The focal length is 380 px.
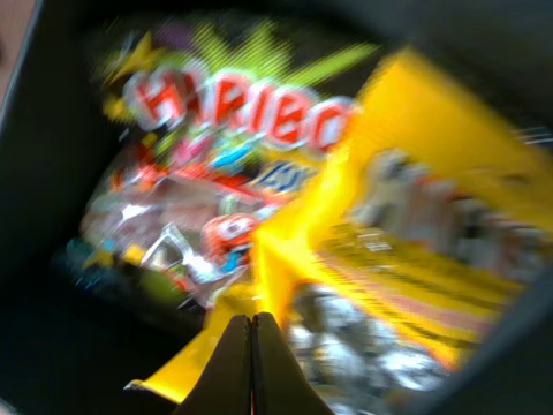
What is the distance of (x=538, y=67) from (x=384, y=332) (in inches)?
4.45

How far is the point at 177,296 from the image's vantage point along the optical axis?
0.18 meters

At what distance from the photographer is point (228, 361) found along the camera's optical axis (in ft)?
0.23

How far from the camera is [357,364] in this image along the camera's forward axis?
156 mm

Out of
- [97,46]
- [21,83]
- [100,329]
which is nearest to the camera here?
[21,83]

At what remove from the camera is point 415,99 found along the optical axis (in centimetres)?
13.5

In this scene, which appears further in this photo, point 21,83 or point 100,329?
point 100,329

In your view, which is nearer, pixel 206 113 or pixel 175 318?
pixel 206 113

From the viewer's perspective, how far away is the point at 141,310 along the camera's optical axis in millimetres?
180

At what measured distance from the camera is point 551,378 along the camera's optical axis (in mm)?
167

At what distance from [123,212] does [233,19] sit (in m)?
0.09

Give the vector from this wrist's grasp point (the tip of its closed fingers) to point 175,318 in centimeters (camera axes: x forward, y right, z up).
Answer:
(8.6, -4.2, -2.0)

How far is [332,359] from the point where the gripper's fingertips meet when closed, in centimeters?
7.5

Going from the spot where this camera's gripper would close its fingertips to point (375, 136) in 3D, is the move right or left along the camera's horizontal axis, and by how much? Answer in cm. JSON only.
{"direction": "right", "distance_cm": 4.3}

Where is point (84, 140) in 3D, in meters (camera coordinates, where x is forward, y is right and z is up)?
(0.140, -0.075, 0.026)

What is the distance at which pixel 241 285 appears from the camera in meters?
0.17

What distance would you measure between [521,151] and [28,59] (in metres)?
0.16

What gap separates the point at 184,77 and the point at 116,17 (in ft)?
0.10

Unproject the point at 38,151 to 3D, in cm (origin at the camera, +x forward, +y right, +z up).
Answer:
(12.1, -8.1, 1.9)

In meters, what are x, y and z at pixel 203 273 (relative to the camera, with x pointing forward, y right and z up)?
(0.167, -0.033, -0.030)

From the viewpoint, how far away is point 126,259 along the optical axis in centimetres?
17.5

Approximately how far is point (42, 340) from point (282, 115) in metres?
0.14

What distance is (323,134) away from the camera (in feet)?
0.48

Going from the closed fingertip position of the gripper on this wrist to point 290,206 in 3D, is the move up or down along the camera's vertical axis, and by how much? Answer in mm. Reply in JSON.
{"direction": "up", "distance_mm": 35}

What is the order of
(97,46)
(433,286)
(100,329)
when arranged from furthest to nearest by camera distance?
(100,329), (433,286), (97,46)

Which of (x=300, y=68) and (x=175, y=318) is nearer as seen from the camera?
(x=300, y=68)

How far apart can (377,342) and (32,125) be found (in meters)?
0.15
